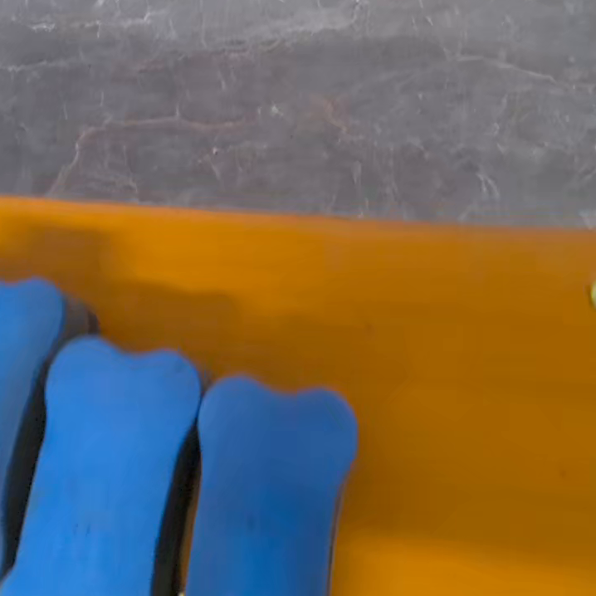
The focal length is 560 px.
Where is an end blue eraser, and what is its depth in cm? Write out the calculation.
Pixel: (260, 553)
Opposite edges: (190, 552), (331, 573)
Size in pixels = sqrt((331 - 190)**2 + (573 - 552)**2) = 143 px
True size ~ 3.2 cm
Distance from the camera = focal length * true size / size in pixels = 560 * 3.2 / 143 = 12.5 cm
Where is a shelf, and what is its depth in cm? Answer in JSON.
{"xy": [509, 407], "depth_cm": 14.2}
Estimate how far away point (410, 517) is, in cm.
14.0
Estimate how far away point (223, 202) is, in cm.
31.3
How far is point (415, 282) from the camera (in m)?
0.149
